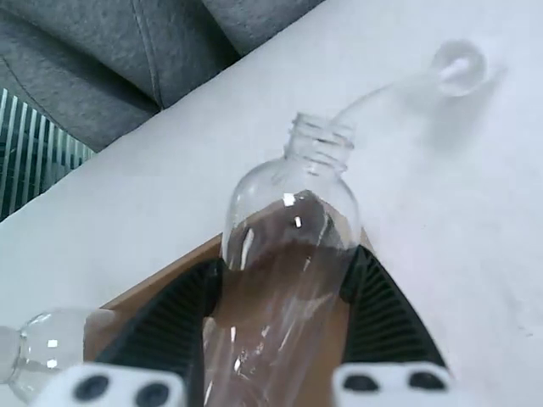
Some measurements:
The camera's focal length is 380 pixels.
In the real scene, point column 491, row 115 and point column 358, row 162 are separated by 7 cm, point to point.
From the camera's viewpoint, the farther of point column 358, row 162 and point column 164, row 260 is point column 164, row 260.
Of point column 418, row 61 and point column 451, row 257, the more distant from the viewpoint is point column 418, row 61.
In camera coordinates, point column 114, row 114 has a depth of 37 cm.
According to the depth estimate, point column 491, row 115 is 19 cm from the camera.
